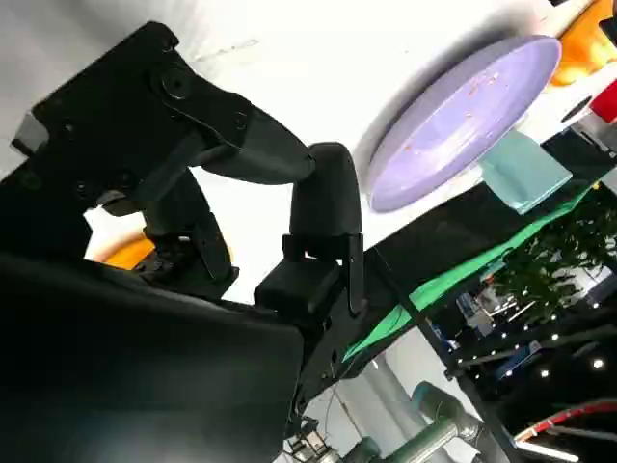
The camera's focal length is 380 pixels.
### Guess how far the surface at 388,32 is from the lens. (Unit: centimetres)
It's about 20.4 cm away.

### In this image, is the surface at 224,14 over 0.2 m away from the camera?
No.

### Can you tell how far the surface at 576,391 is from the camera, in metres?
Estimated at 4.027 m.

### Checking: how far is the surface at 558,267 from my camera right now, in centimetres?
Its depth is about 363.2 cm.

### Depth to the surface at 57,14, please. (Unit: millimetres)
It's roughly 116 mm from the lens.

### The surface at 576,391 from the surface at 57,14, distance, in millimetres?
5212 mm

